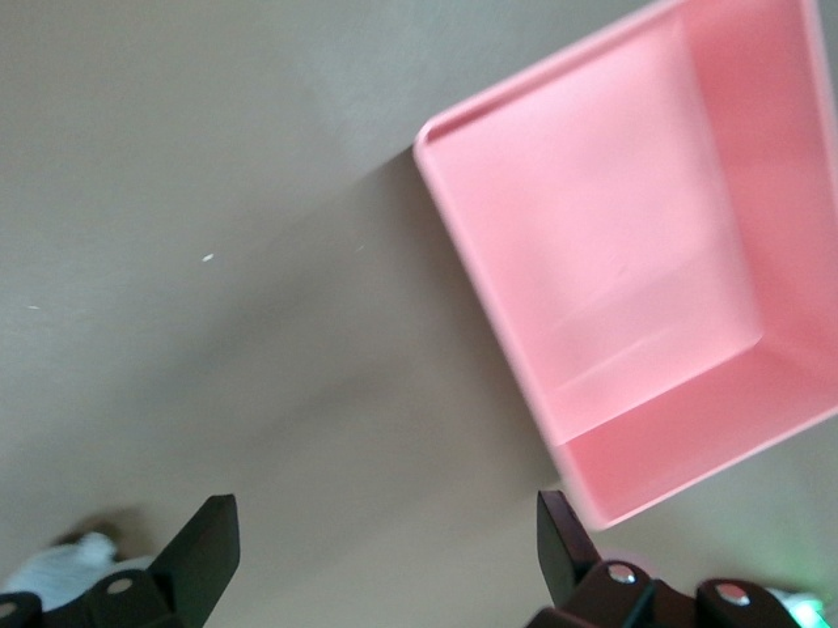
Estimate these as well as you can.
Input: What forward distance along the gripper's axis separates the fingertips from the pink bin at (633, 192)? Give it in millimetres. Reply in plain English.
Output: Moving straight along its axis, the tool tip reaches the level of the pink bin at (633, 192) after 262mm.
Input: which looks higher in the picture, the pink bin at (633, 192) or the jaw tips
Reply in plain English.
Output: The pink bin at (633, 192) is higher in the picture.
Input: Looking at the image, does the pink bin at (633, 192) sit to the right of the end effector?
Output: yes
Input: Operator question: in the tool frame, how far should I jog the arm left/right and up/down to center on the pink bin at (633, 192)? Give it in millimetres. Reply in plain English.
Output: The alignment correction needed for the pink bin at (633, 192) in gripper coordinates is 185mm to the right and 130mm up.
